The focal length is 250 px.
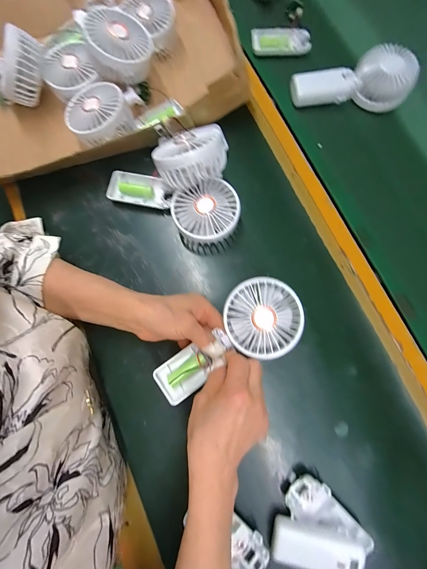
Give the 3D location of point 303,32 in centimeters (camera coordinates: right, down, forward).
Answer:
(14.9, -41.9, 42.1)

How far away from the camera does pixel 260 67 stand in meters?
0.441

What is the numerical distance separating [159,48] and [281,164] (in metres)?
0.272

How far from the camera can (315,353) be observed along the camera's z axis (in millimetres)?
328

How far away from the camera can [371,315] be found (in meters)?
0.327

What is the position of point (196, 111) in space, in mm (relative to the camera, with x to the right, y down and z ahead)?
(-24, -235, 344)

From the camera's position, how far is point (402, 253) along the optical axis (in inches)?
18.46

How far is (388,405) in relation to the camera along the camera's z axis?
11.84 inches

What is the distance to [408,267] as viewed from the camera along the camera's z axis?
465 mm

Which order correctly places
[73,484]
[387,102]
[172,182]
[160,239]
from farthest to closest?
[387,102]
[160,239]
[172,182]
[73,484]

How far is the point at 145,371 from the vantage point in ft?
1.068

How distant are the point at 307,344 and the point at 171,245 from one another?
0.227 meters

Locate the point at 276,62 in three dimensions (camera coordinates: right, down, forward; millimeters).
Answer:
(108, -382, 435)

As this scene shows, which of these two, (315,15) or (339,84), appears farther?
(315,15)

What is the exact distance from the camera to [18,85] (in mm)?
350

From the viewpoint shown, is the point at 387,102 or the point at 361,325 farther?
the point at 387,102

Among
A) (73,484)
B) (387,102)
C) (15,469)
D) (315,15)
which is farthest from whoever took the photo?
(315,15)

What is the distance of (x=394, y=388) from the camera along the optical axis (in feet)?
0.998

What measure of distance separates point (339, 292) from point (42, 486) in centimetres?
35.5

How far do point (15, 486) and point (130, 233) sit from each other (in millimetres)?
286

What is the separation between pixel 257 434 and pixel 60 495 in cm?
16.6

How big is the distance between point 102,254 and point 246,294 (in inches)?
8.40

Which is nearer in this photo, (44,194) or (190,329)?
(190,329)
